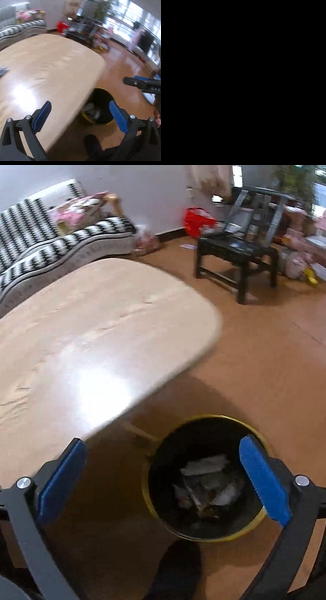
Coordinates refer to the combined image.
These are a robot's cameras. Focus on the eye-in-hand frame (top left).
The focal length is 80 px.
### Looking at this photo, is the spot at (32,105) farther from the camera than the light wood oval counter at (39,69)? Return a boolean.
false

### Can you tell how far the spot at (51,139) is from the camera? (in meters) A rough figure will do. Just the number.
0.11

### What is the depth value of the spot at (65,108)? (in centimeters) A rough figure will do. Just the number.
17

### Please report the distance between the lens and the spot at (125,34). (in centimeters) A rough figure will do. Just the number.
231

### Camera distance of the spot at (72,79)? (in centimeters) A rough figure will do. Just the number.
23

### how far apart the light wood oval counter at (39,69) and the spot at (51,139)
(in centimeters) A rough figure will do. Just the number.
21

